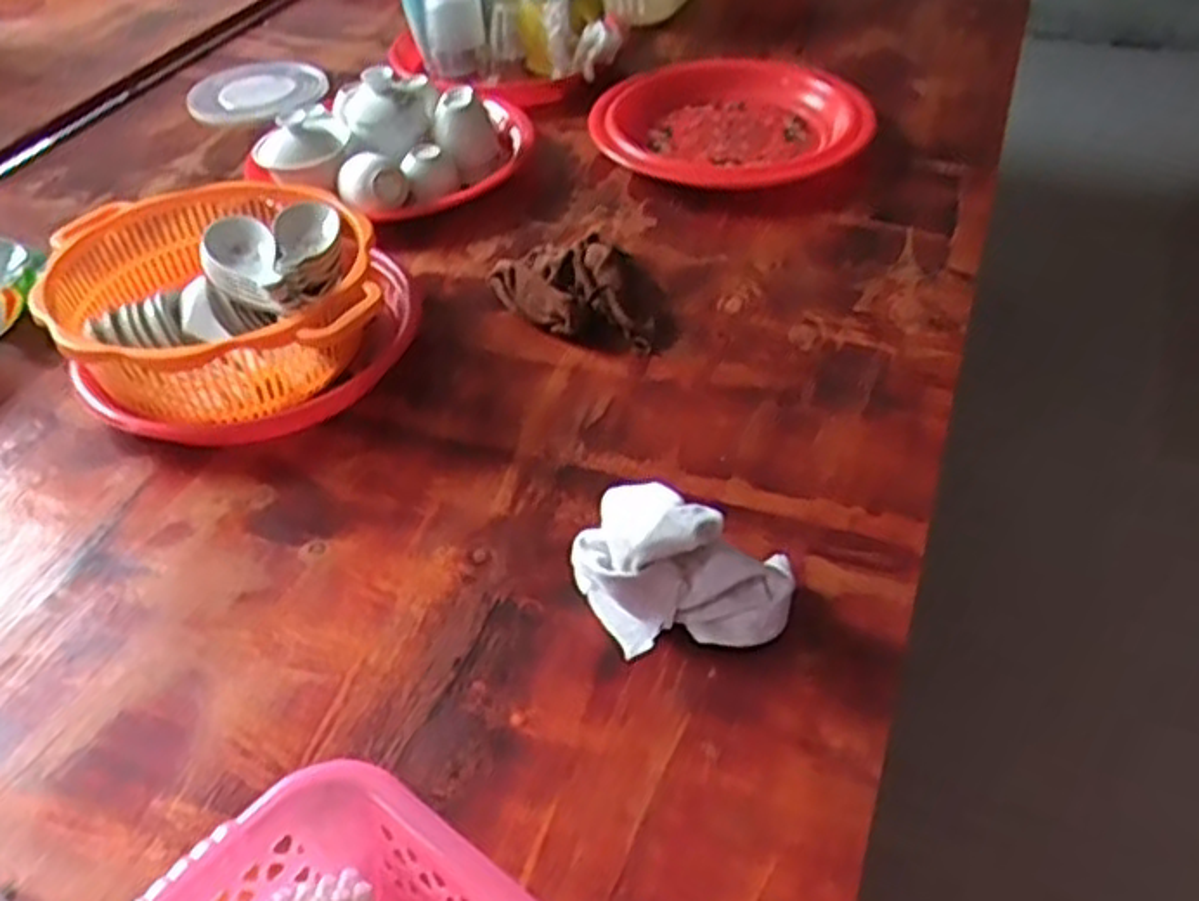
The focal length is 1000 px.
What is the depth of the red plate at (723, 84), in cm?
91.0
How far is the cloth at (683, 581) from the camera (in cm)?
52.5
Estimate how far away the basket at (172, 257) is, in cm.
70.4
